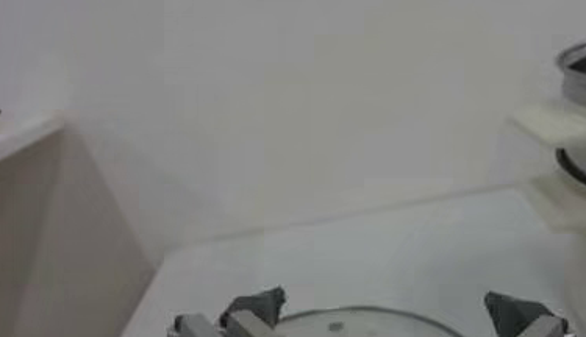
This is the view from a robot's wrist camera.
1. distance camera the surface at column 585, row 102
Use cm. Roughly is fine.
roughly 31 centimeters
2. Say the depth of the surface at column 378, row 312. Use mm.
roughly 480 millimeters
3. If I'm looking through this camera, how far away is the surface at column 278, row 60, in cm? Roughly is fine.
roughly 64 centimeters
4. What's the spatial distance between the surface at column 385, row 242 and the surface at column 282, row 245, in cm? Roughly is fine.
roughly 13 centimeters
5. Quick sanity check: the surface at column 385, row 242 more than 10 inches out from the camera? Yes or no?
yes
